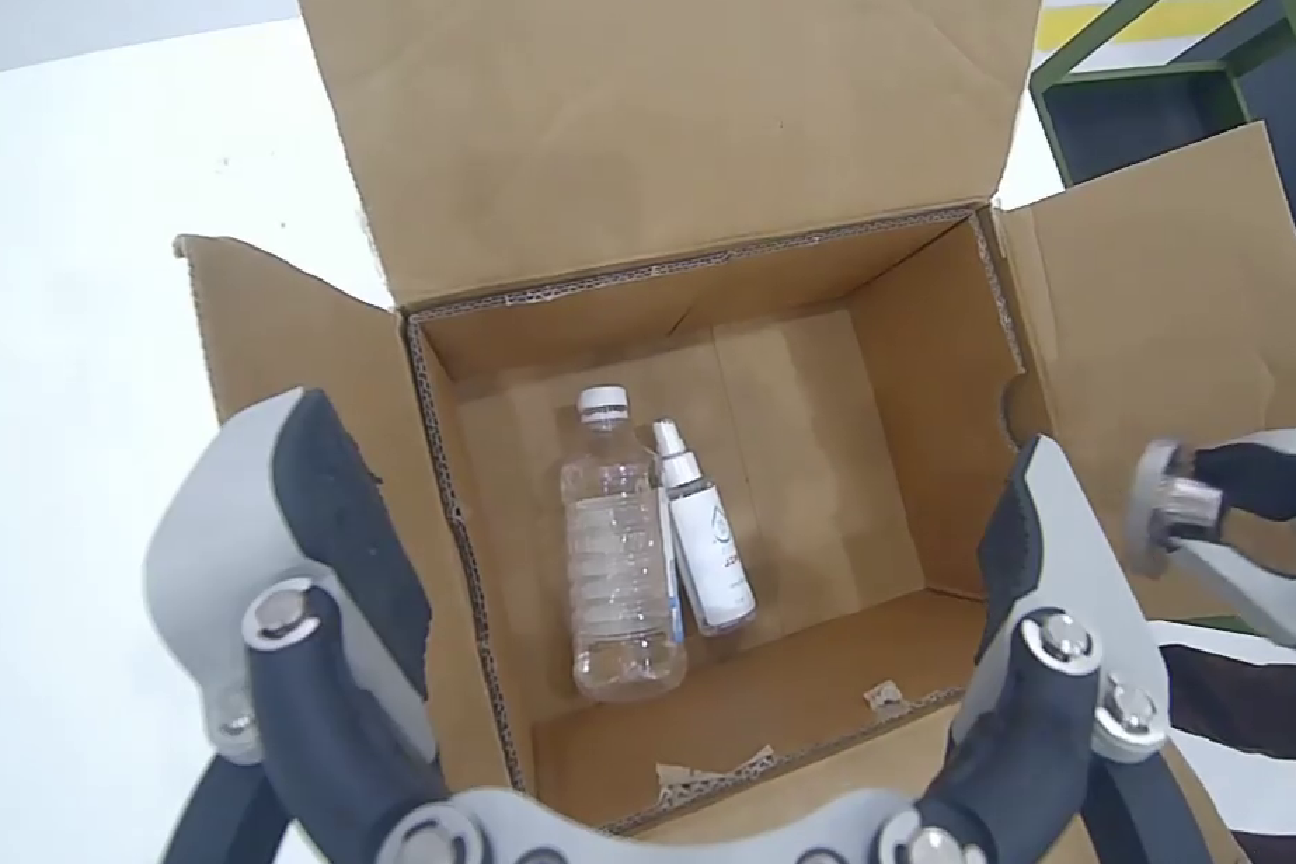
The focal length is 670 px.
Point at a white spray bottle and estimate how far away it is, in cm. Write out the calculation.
Location: (707, 535)
Endpoints: (660, 420), (731, 631)
Apparent size = √((731 - 660)² + (631 - 420)²) = 223 px
Real size ≈ 14.0 cm
Distance = focal length · real size / apparent size = 670 · 14.0 / 223 = 42.1 cm
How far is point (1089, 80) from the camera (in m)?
0.802
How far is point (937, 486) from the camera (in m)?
0.444
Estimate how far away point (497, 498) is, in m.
0.421
